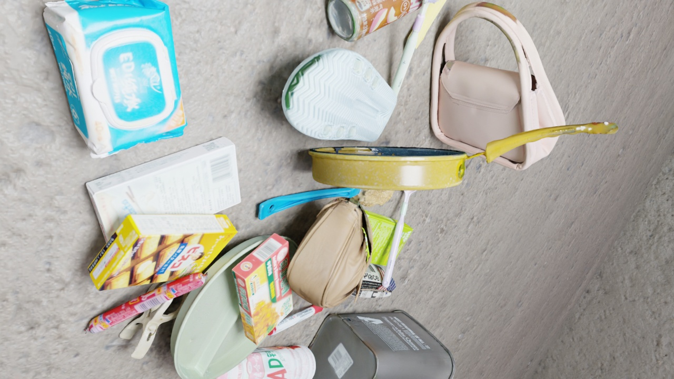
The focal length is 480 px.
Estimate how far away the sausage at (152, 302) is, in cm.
55.9
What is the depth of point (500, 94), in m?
0.662
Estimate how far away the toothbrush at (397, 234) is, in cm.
83.9
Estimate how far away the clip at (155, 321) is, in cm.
59.9
